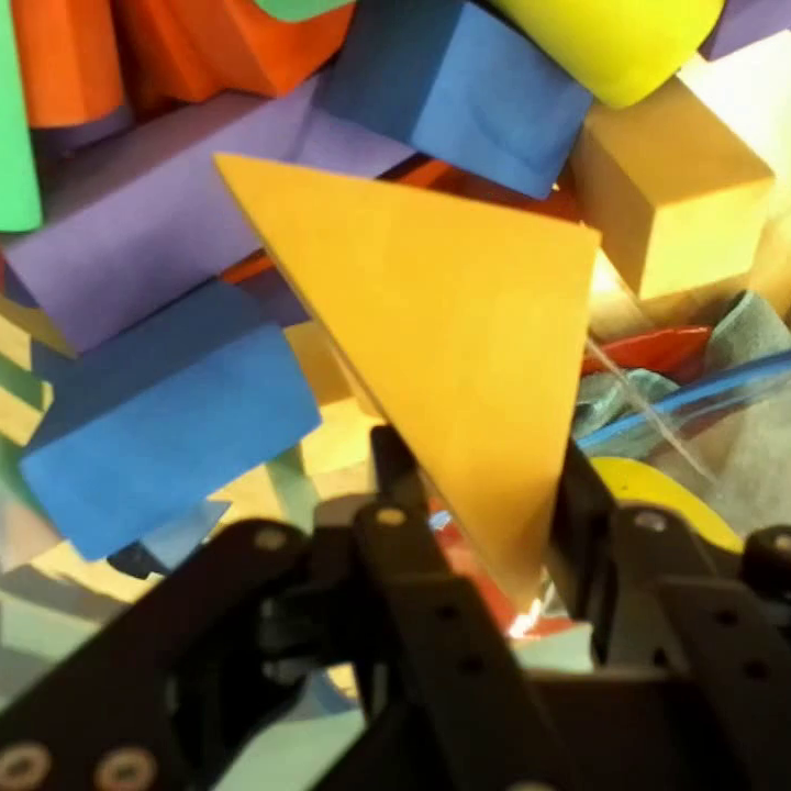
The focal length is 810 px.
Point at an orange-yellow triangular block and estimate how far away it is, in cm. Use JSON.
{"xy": [439, 278], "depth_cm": 15.4}
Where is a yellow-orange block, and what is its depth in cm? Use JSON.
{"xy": [673, 179], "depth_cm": 21.8}
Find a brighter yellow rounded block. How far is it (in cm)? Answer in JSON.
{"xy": [620, 42], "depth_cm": 20.7}
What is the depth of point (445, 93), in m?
0.21
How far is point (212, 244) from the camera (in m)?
0.24
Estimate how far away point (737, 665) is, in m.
0.09
